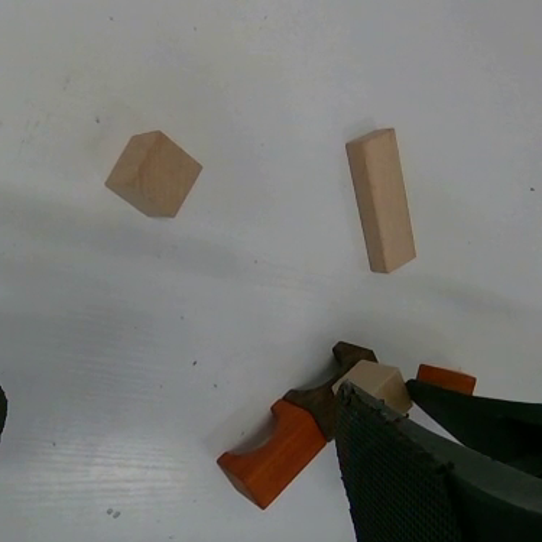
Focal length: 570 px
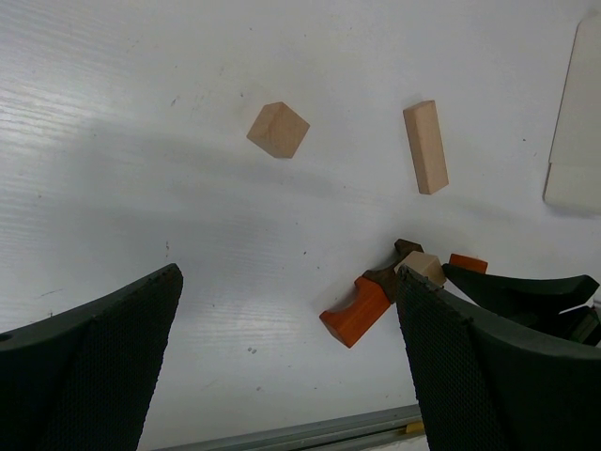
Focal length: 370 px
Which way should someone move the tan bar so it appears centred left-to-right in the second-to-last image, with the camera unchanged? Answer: left
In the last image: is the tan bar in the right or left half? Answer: right
